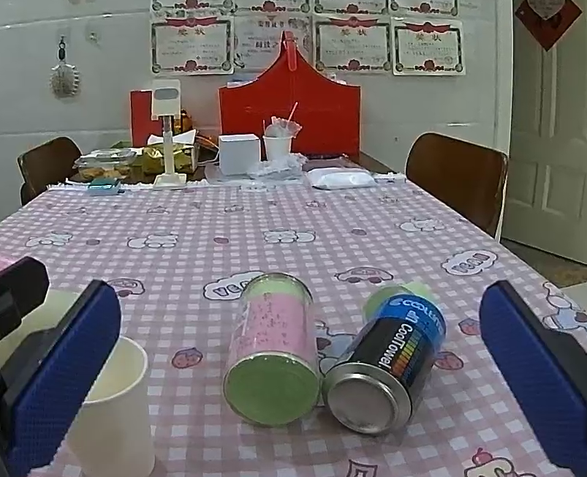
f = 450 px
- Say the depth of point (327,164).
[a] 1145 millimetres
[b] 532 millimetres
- [a] 1145 millimetres
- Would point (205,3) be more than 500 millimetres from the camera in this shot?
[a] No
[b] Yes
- [b] Yes
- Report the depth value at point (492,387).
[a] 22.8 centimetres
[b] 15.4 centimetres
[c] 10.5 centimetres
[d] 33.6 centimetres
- [d] 33.6 centimetres
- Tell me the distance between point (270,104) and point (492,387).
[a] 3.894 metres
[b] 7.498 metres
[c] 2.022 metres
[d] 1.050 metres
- [d] 1.050 metres
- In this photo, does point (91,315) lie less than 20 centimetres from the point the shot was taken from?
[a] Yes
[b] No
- [a] Yes
